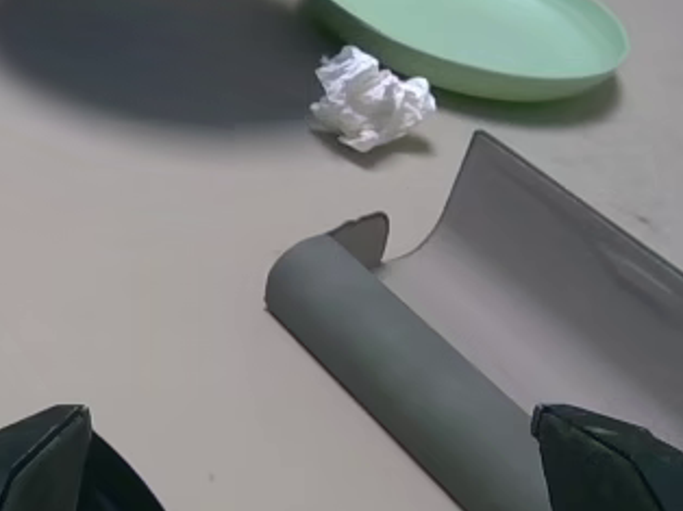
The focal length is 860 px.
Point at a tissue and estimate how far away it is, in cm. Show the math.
Location: (368, 107)
Opposite edges: (349, 147), (385, 70)
Size in the image = sqrt((385 - 349)^2 + (147 - 70)^2) = 85 px
Actual size ≈ 3.5 cm
Distance = focal length * actual size / size in the image = 860 * 3.5 / 85 = 35.4 cm
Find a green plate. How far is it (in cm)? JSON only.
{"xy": [449, 9], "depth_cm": 49.7}
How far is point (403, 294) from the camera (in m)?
0.309
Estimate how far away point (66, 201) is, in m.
0.306
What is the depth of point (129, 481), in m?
0.209
